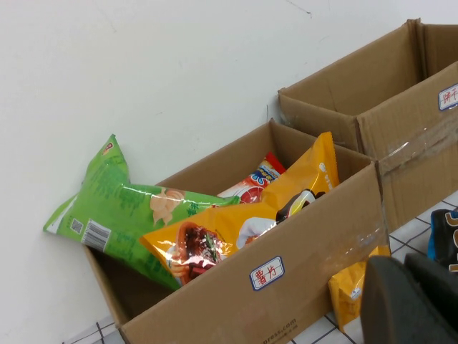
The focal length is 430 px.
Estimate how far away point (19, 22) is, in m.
0.46
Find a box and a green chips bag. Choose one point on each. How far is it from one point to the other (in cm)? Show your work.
Box: at (381, 105), depth ≈ 50.0 cm
Green chips bag: at (111, 211), depth ≈ 49.3 cm
Difference across the image ≈ 33.1 cm
Depth difference = 50.0 - 49.3 = 0.7 cm
Total distance = sqrt(difference across the image^2 + depth difference^2) = sqrt(33.1^2 + 0.7^2) = 33.1 cm
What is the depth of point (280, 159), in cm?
64.6
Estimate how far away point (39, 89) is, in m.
0.49
